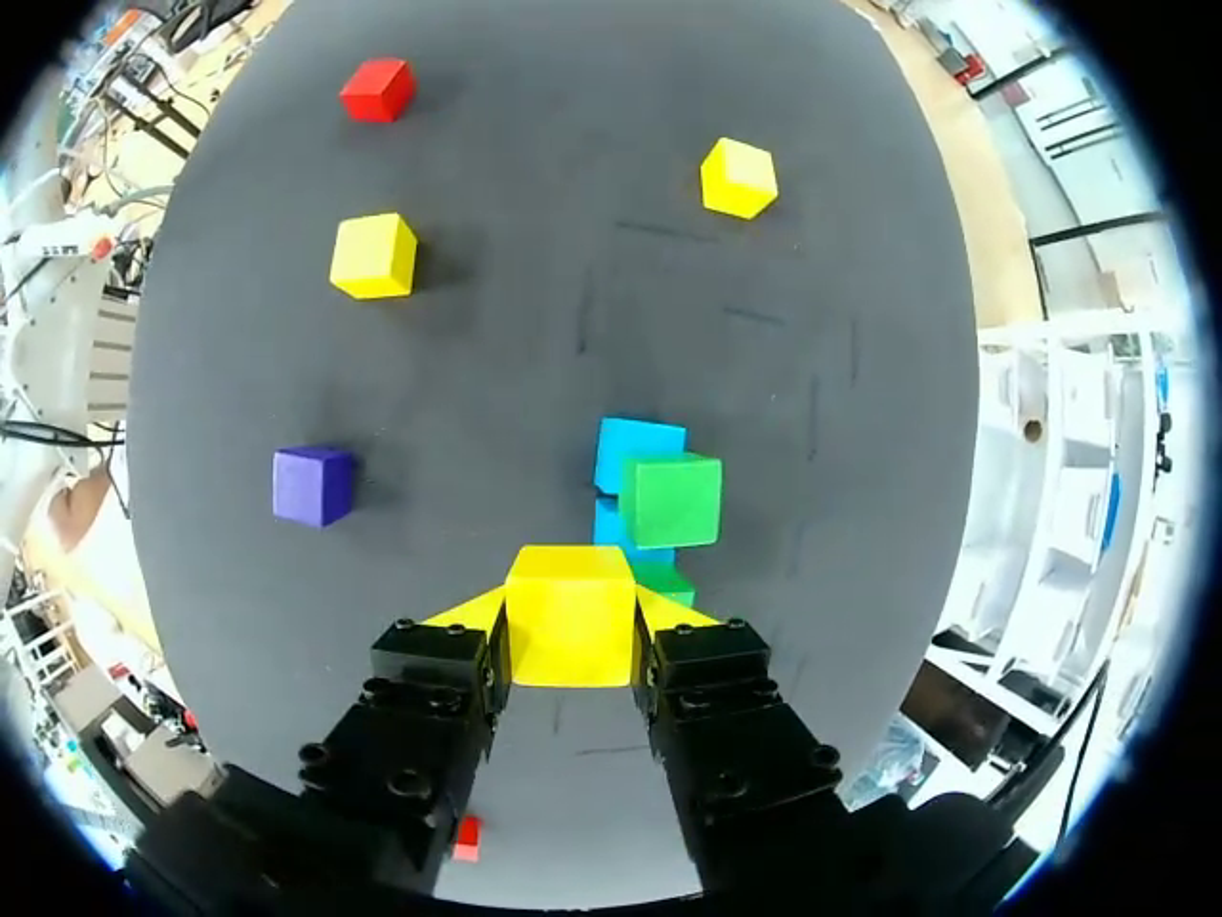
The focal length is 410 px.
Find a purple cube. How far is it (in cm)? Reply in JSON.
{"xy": [312, 476], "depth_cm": 14.2}
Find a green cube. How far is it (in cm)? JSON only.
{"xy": [673, 491], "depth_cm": 12.8}
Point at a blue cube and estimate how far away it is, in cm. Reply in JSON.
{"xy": [625, 438], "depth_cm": 15.3}
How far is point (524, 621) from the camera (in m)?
0.084
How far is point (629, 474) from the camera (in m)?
0.135
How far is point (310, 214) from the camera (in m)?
0.157
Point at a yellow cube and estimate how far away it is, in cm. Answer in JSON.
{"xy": [736, 170], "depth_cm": 15.1}
